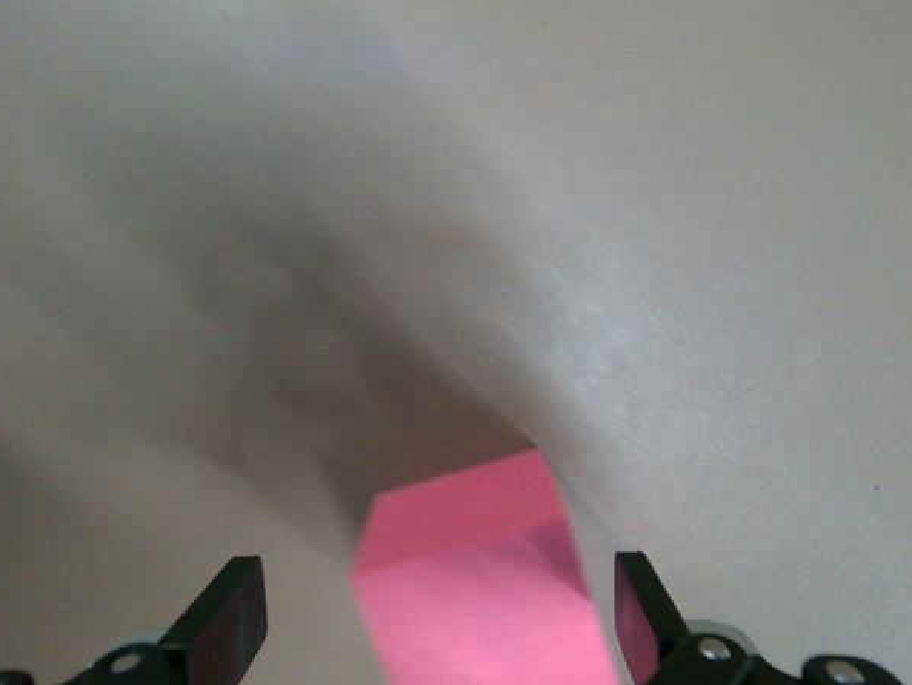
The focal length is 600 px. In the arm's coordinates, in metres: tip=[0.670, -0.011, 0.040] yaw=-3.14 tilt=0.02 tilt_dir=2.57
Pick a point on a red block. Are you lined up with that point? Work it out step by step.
Red block: at (477, 596)
Going straight down, the gripper lands at: (441, 560)
Offset right in the image ≈ 0.010 m
Offset up in the image ≈ -0.004 m
Image right, in the arm's axes = (cos(yaw), sin(yaw)) = (cos(-3.14), sin(-3.14)) = (-1.000, -0.002)
Image up, in the arm's axes = (-sin(yaw), cos(yaw)) = (0.002, -1.000)
Move = offset right · image right + offset up · image up = 0.010 · (-1.000, -0.002) + (-0.004) · (0.002, -1.000) = (-0.010, 0.004) m
New position = tip + move = (0.670, -0.011) + (-0.010, 0.004) = (0.660, -0.007) m
Distance to move = √((-0.010)² + 0.004²) = 0.011 m
Lined up (within 0.02 m)? 0.011 < 0.02, so yes
